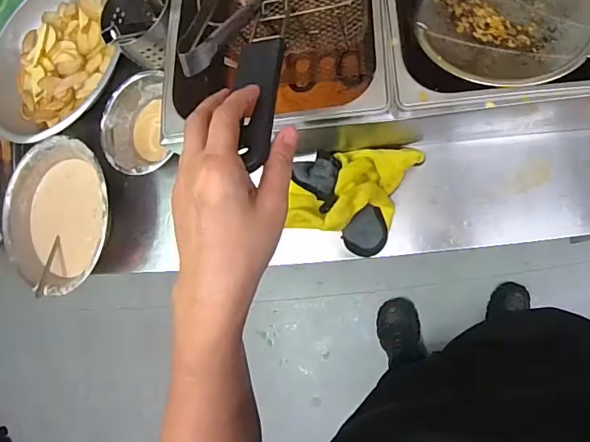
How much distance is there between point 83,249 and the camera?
0.739 meters

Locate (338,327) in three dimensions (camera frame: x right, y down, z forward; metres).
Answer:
(0.122, 0.315, 1.449)

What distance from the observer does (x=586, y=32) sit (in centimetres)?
44.9

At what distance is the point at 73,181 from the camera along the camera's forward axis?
2.414 ft

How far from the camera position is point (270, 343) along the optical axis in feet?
4.944

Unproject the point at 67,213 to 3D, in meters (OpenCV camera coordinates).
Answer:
(-0.369, -0.006, 0.740)

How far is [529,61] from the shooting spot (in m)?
0.479

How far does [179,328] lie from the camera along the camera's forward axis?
317mm

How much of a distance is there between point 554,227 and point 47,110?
81.4cm

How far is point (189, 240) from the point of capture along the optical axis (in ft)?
1.004

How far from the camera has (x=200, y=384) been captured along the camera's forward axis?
12.64 inches

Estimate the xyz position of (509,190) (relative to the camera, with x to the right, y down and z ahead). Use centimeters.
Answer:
(28.8, -3.9, 62.4)

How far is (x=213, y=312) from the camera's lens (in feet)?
0.996
